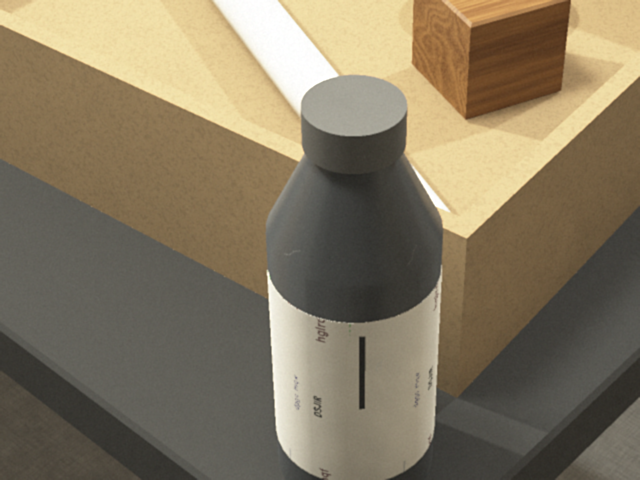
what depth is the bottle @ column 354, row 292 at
approximately 16.2 inches
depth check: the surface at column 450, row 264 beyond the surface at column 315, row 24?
no
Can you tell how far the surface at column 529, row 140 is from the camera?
approximately 24.6 inches
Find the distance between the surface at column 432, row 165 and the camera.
approximately 24.1 inches
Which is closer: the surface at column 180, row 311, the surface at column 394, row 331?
the surface at column 394, row 331
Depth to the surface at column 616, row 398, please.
approximately 20.9 inches
